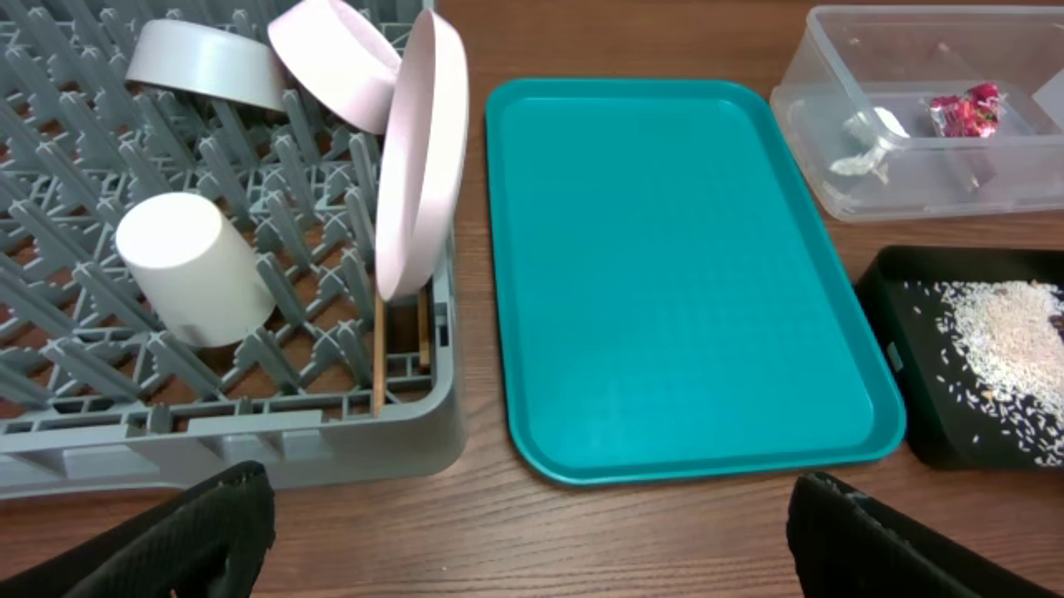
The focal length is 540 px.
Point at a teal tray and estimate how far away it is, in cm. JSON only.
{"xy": [695, 367], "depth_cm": 42.4}
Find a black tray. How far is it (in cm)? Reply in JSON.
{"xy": [933, 259], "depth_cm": 47.0}
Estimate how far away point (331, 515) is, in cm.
34.8
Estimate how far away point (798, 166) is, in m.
0.546
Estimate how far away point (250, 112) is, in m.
0.452
